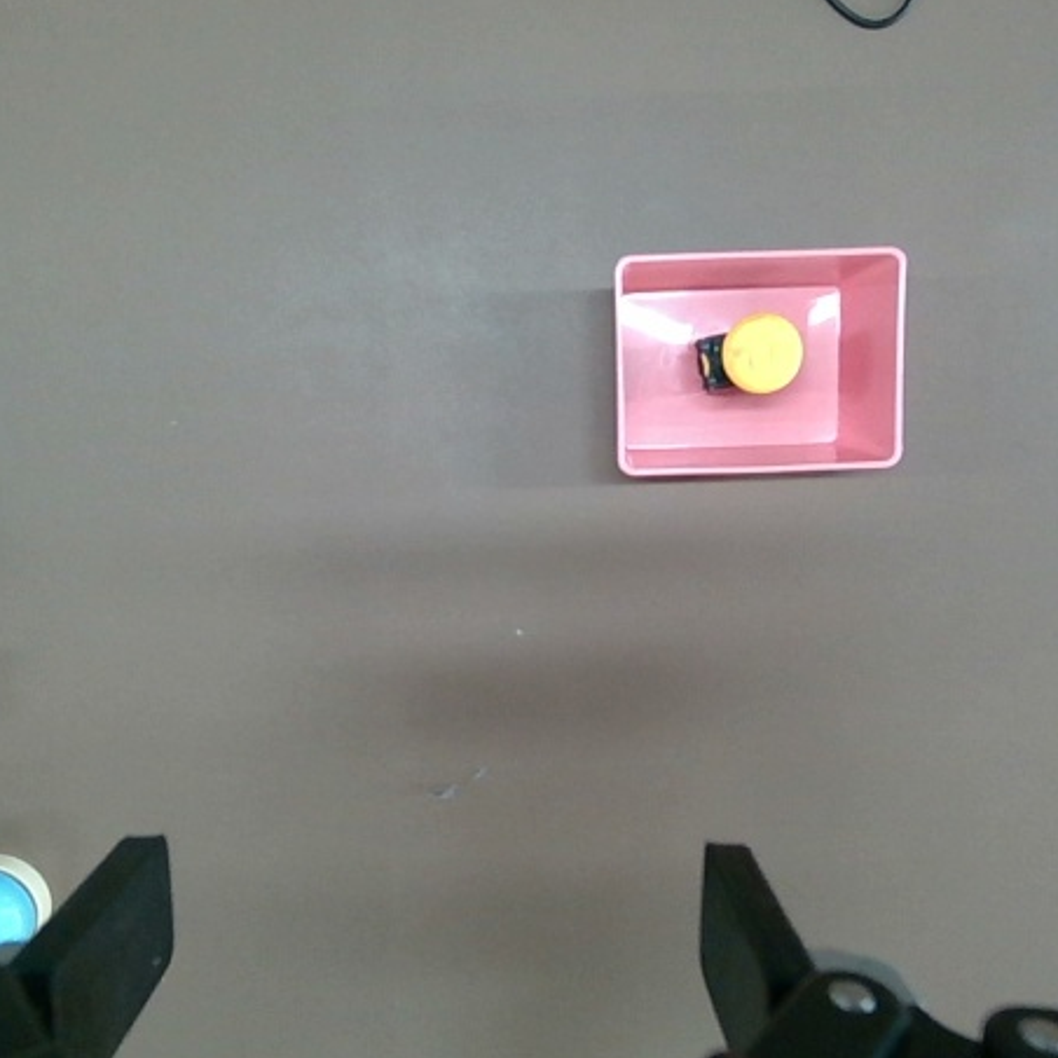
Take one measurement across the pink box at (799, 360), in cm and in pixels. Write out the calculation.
Actual size ≈ 15.0 cm
Endpoints: (619, 365), (902, 358)
Size in pixels = √((902 - 619)² + (365 - 358)²) = 283 px
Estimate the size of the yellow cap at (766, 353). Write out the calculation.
Actual size ≈ 4.0 cm
Endpoints: (722, 353), (801, 353)
Size in pixels = 801 - 722 = 79 px
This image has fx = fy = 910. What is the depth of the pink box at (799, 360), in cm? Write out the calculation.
Distance = focal length × actual size / size in pixels = 910 × 15.0 / 283 = 48.2 cm
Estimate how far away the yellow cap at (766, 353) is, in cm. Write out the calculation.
Distance = focal length × actual size / size in pixels = 910 × 4.0 / 79 = 46.1 cm
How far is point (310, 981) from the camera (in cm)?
57.9
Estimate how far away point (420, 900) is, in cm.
57.0
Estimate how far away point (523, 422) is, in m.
0.53
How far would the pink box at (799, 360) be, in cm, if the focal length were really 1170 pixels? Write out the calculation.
Distance = focal length × actual size / size in pixels = 1170 × 15.0 / 283 = 62.0 cm
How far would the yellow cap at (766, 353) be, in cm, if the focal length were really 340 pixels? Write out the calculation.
Distance = focal length × actual size / size in pixels = 340 × 4.0 / 79 = 17.2 cm
